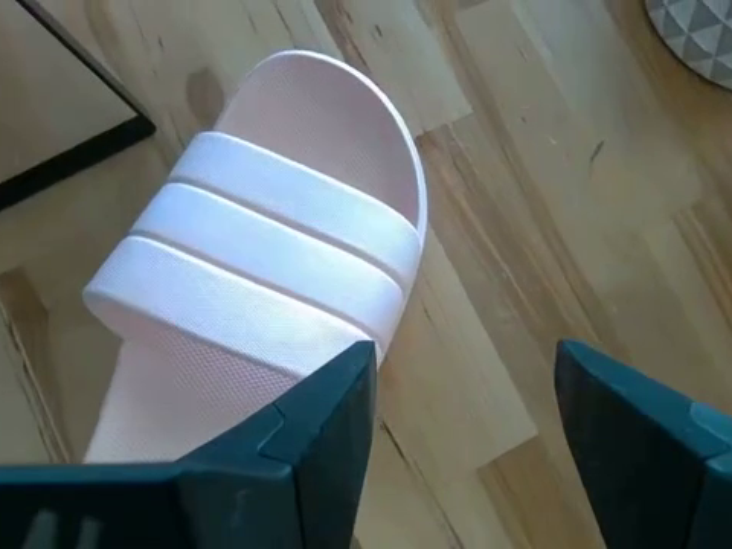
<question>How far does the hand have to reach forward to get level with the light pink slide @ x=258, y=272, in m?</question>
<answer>0.053</answer>
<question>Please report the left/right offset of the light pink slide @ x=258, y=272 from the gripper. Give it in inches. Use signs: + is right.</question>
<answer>-2.5</answer>
